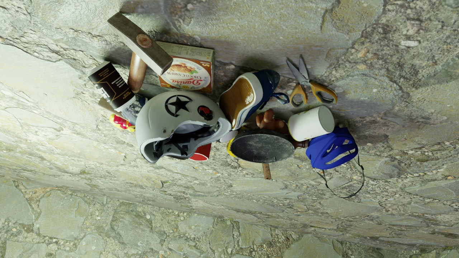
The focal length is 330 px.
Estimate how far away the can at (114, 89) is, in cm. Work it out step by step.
Edge pixels: (96, 66), (127, 106)
Actual span across the line of sight ≈ 13.8 cm
Apparent span = √((127 − 96)² + (106 − 66)²) = 51 px
Depth = focal length × actual span ÷ apparent span = 330 × 13.8 ÷ 51 = 89.3 cm
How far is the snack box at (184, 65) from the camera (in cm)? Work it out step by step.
Edge pixels: (158, 76), (213, 75)
Actual span across the line of sight ≈ 14.0 cm
Apparent span = √((213 − 158)² + (76 − 75)²) = 55 px
Depth = focal length × actual span ÷ apparent span = 330 × 14.0 ÷ 55 = 84.0 cm
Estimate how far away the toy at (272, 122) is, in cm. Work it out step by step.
Edge pixels: (255, 118), (287, 125)
Actual span across the line of sight ≈ 10.2 cm
Apparent span = √((287 − 255)² + (125 − 118)²) = 33 px
Depth = focal length × actual span ÷ apparent span = 330 × 10.2 ÷ 33 = 102.0 cm
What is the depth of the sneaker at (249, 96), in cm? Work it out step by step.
Edge pixels: (220, 108), (280, 77)
Actual span across the line of sight ≈ 18.4 cm
Apparent span = √((280 − 220)² + (108 − 77)²) = 68 px
Depth = focal length × actual span ÷ apparent span = 330 × 18.4 ÷ 68 = 89.3 cm
